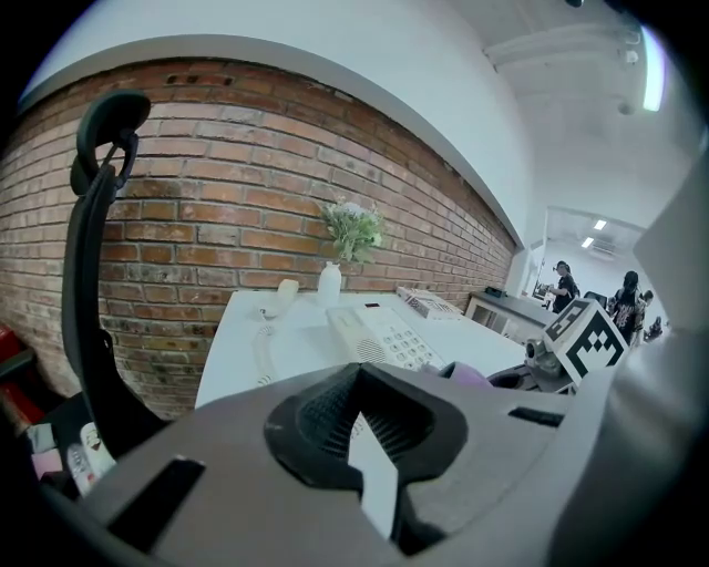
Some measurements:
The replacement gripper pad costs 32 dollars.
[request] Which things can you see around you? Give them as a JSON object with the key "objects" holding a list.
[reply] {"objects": ["desk phone", "phone handset", "white table", "vase with flowers", "brick wall", "black office chair", "cube with black and white markers", "people", "ceiling lights"]}
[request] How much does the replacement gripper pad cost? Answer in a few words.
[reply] 32 dollars
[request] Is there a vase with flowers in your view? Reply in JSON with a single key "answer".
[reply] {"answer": "yes"}
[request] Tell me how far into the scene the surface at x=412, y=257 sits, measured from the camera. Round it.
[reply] ~0.76 metres
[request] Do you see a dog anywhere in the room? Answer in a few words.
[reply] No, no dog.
